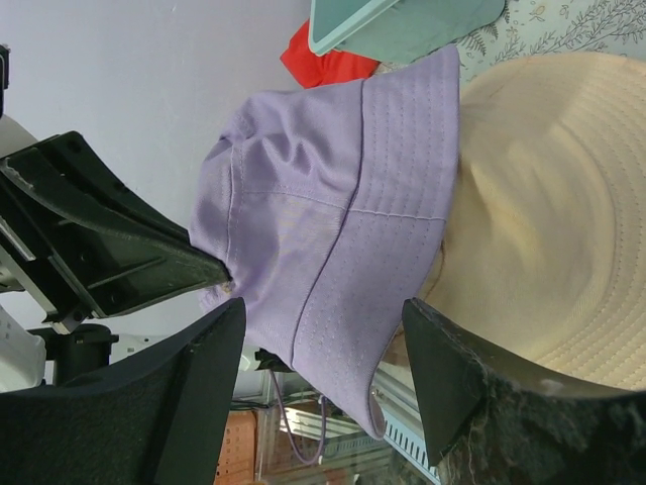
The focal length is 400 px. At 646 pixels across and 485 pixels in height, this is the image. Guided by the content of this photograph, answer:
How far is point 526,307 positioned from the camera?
19.5cm

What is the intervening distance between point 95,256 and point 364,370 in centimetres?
16.6

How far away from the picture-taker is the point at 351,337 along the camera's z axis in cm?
17.7

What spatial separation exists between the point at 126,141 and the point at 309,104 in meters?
0.678

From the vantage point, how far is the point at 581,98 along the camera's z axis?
0.222 meters

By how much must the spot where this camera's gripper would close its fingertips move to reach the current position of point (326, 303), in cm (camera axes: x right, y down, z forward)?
(0.1, 0.8, 3.9)

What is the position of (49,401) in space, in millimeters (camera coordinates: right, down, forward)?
(-33, 18, 46)

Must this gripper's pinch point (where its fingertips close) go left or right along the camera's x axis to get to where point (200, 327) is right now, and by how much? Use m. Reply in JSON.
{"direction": "left", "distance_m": 0.033}

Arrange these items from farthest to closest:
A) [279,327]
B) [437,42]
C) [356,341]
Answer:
1. [437,42]
2. [279,327]
3. [356,341]

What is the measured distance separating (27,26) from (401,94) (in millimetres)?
787

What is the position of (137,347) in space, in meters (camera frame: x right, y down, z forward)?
(-0.253, 0.134, 0.527)

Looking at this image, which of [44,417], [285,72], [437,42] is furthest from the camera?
[285,72]

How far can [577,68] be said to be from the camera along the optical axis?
234 mm

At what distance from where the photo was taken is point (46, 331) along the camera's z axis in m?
0.493

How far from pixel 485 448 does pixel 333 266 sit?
0.123 metres

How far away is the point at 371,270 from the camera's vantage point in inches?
7.03

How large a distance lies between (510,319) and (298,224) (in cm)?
11.9

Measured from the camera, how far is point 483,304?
7.65 inches

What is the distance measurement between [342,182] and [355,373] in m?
0.091

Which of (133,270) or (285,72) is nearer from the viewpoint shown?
(133,270)

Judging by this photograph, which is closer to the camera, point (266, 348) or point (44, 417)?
point (44, 417)

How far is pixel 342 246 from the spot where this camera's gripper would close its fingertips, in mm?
46

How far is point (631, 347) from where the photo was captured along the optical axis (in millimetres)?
208

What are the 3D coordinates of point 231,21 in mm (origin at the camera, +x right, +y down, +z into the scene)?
(-199, -473, 823)

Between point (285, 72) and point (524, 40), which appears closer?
point (524, 40)

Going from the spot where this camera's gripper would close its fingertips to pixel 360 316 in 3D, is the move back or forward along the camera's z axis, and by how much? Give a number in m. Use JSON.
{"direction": "forward", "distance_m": 0.026}

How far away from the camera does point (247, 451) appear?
0.931m
